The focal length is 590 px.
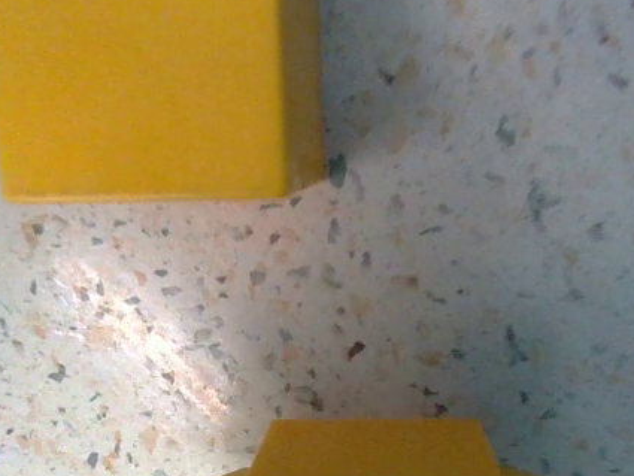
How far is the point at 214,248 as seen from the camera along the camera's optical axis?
9.7 cm

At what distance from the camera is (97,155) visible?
65 mm

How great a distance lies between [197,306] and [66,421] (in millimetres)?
34

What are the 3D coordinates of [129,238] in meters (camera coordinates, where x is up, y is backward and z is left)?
(0.000, -0.099, 0.031)

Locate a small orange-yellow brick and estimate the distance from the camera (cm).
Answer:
(139, 60), 6.2 cm

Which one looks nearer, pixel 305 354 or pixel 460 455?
pixel 460 455

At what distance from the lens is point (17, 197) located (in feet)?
0.22

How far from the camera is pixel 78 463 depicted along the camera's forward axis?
0.11 m

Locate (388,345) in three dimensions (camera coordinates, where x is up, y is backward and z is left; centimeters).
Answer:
(-1.8, -9.6, -1.2)

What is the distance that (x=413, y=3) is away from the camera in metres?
0.09

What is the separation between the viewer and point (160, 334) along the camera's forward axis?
101 mm

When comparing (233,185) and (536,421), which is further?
(536,421)

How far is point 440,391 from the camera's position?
0.10 meters

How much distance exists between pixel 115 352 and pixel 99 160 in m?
0.05

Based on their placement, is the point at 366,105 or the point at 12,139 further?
the point at 366,105

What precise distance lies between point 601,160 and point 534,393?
0.128ft

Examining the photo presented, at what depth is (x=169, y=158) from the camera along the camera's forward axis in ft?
0.21

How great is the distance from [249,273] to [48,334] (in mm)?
38
